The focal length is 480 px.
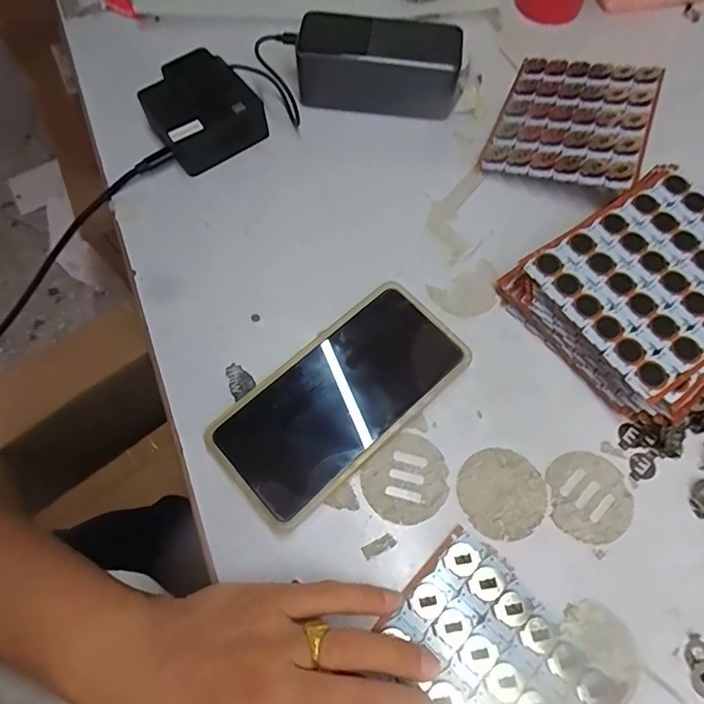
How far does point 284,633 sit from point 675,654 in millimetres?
216

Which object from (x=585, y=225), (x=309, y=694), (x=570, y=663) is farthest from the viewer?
(x=585, y=225)

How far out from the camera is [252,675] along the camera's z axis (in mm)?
231

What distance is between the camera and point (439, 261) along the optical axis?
36.3 cm

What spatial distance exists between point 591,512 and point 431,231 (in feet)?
0.739

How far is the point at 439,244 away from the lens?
369 millimetres

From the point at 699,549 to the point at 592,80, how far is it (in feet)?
1.236

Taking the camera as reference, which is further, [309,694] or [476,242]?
[476,242]

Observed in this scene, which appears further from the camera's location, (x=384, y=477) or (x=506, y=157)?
(x=506, y=157)

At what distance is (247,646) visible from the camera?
24.0 centimetres

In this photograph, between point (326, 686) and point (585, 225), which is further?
point (585, 225)

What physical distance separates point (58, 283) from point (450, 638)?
1351 mm

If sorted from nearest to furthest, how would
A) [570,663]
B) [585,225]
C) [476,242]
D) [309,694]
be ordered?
[309,694], [570,663], [585,225], [476,242]

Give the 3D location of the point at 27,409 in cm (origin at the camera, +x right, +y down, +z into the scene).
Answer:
(-78.0, 13.7, 115.6)

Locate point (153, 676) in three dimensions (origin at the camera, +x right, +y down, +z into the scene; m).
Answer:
(-0.096, 0.156, 0.232)

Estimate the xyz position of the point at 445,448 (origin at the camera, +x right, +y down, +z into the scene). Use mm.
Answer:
(60, 62, 307)

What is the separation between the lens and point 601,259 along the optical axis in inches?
12.50

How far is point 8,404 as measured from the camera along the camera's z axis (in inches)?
45.15

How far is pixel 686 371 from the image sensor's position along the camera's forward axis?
0.288 m

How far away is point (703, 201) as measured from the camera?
1.101 feet

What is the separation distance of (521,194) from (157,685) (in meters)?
0.396

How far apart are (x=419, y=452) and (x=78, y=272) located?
3.485 feet

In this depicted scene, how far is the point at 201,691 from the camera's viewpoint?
22.8cm
